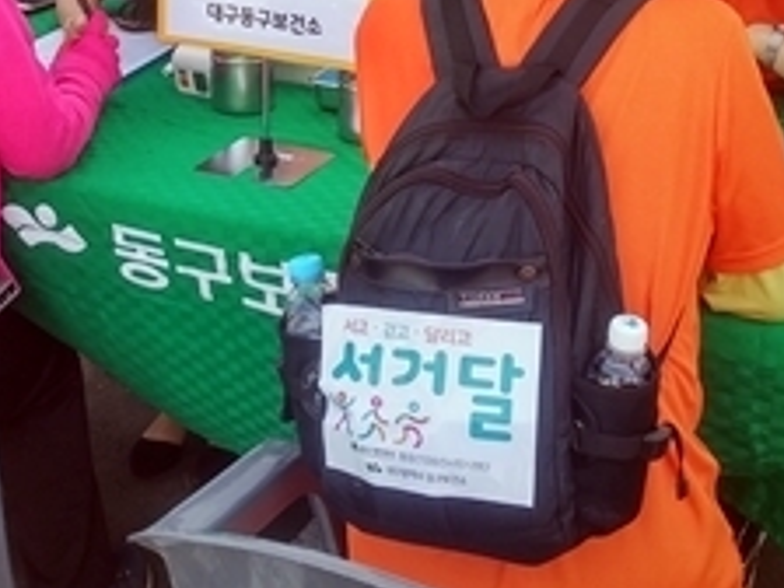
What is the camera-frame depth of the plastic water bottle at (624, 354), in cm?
137.4
